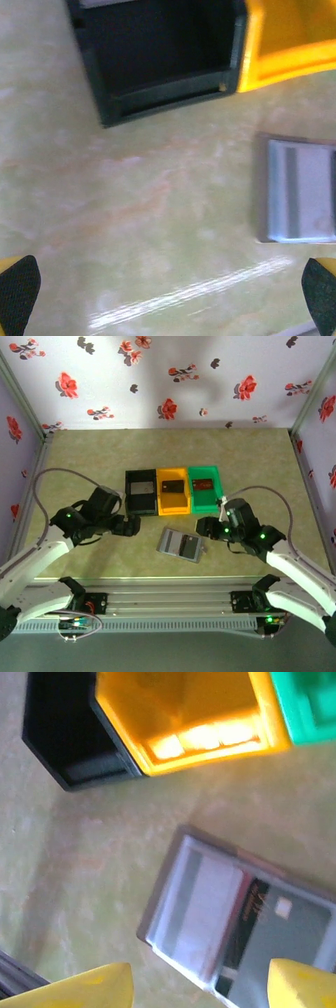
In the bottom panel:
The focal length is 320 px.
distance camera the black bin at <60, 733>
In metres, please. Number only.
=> 0.326
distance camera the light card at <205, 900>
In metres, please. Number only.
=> 0.232
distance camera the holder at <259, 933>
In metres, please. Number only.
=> 0.202
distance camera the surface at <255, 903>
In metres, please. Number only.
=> 0.206
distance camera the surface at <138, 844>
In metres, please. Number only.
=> 0.304
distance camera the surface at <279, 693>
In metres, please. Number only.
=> 0.162
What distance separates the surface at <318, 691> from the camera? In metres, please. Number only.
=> 0.153
